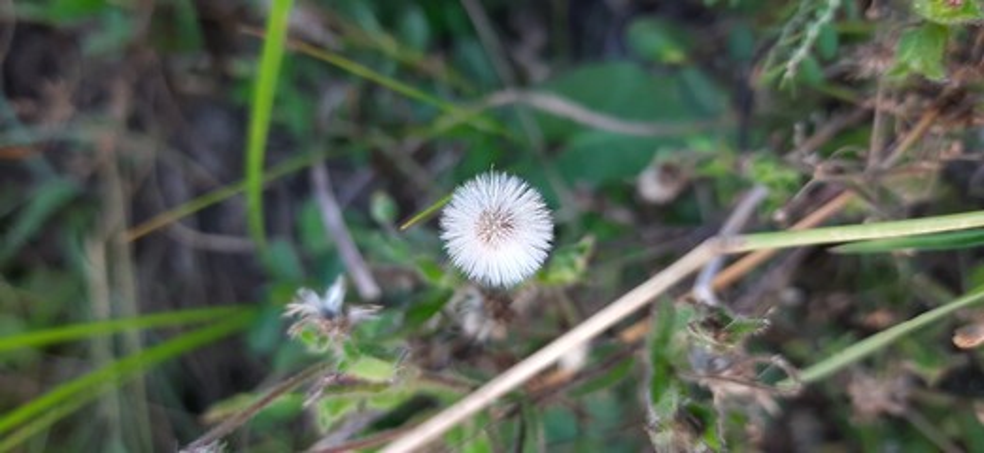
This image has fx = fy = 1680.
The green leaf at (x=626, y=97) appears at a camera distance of 38.6cm.
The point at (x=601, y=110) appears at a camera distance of 38.6cm.
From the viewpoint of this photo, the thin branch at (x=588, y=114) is 38.4cm away.
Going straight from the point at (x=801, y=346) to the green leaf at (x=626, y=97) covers 7.4cm.
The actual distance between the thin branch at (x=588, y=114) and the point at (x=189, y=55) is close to 10.4cm.
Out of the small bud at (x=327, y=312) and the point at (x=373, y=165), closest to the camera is the small bud at (x=327, y=312).
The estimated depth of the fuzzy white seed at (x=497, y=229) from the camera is 28.2cm.
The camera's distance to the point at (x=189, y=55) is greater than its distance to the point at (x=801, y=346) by 7.0cm.
